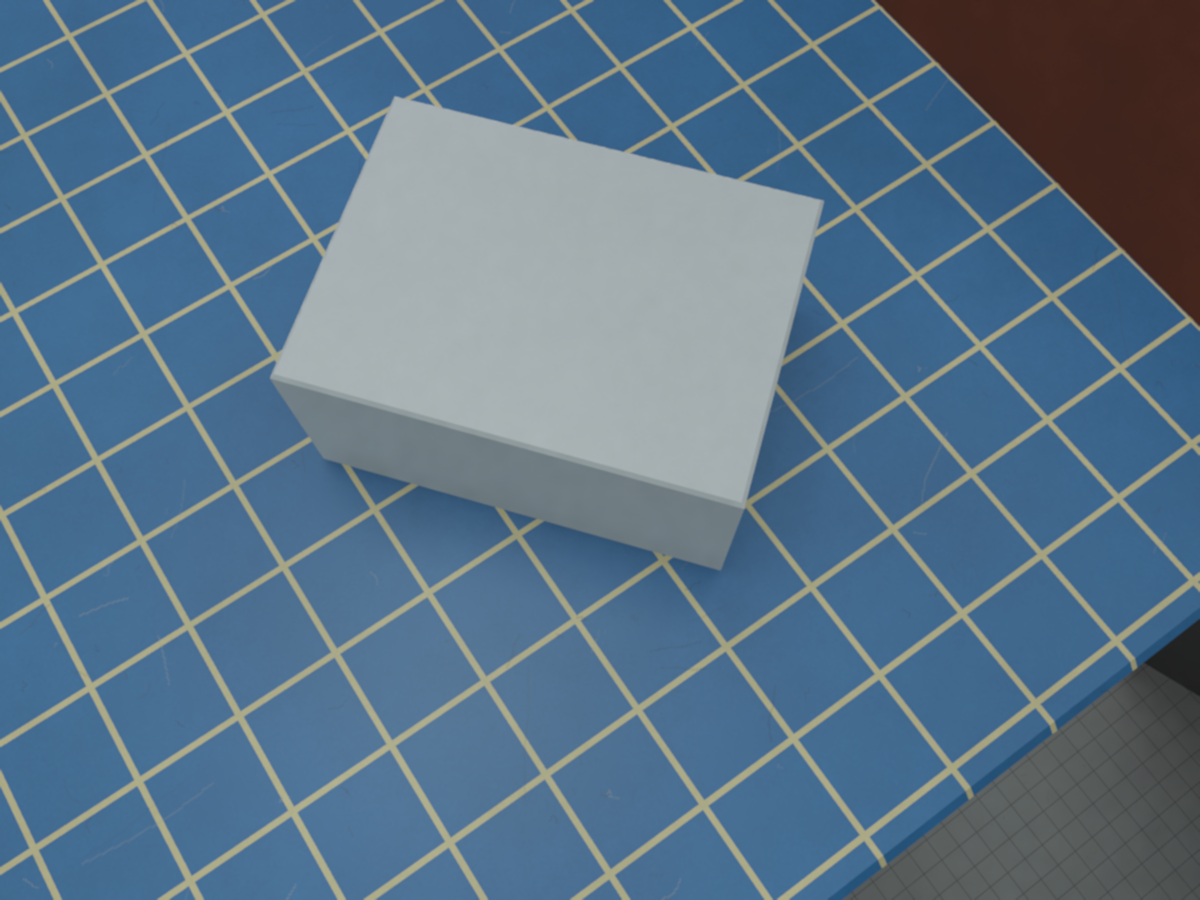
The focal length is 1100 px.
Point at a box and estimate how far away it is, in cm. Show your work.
Pixel: (551, 329)
Edges: (319, 266), (775, 386)
Size in the image = √((775 − 319)² + (386 − 266)²) = 472 px
Real size ≈ 9.3 cm
Depth = focal length × real size / size in the image = 1100 × 9.3 / 472 = 21.7 cm
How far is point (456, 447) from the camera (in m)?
0.217
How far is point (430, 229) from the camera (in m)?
0.222
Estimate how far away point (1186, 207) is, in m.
0.462
